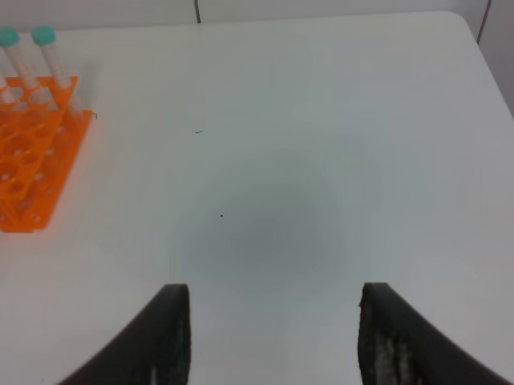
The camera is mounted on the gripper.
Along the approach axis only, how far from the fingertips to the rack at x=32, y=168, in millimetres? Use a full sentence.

Measured along the approach axis, the fingertips are short of the rack at x=32, y=168 by 325 millimetres.

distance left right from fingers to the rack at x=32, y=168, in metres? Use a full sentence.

The left-right offset of the rack at x=32, y=168 with respect to the end effector is 0.196 metres left.

